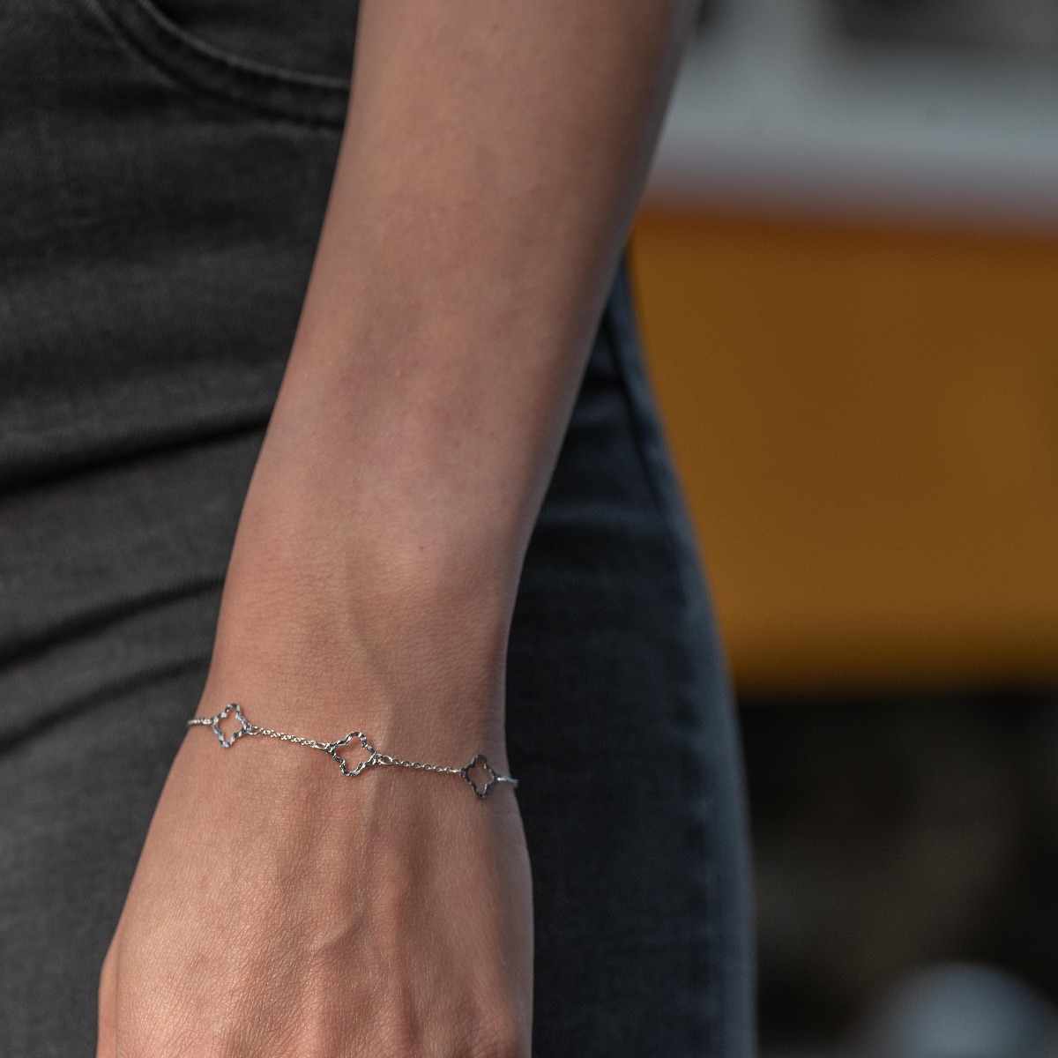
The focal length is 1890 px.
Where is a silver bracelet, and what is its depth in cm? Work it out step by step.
Pixel: (359, 742)
Edges: (190, 720), (517, 781)
Size in pixels = sqrt((517 - 190)^2 + (781 - 720)^2) = 333 px
Actual size ≈ 5.8 cm
Distance from the camera = focal length * actual size / size in pixels = 1890 * 5.8 / 333 = 32.9 cm
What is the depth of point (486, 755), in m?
0.337
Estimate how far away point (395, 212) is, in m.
0.342
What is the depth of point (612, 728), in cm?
38.5
